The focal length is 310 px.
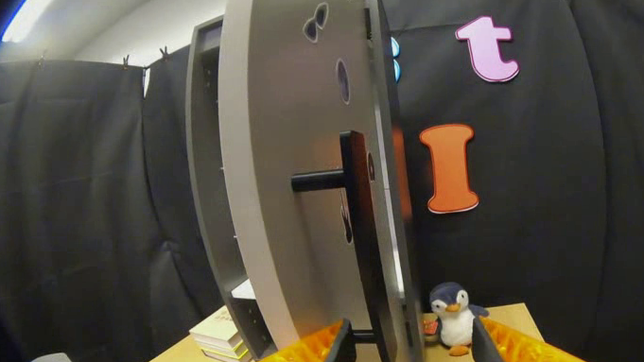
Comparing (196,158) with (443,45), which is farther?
(443,45)

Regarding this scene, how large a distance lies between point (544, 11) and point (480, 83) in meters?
0.407

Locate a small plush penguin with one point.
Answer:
(454, 318)

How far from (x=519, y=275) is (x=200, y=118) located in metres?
0.987

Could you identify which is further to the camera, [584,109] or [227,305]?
[584,109]

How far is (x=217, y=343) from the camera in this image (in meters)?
0.676

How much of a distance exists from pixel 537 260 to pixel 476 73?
69.6cm

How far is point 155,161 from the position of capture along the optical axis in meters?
1.203

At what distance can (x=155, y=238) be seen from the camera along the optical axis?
3.769 ft

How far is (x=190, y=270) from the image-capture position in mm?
1162

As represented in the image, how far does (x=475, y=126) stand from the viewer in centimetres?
80.4

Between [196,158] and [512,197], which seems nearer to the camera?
[196,158]

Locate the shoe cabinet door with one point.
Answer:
[277, 155]

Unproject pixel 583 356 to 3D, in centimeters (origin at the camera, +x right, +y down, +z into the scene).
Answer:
(90.8, 77.1, 65.2)

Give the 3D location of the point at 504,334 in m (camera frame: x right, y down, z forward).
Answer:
(0.075, 0.078, 0.103)

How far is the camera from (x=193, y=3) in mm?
1226

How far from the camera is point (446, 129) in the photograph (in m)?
0.835

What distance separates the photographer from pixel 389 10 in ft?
2.846

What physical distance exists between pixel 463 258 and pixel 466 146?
0.398m
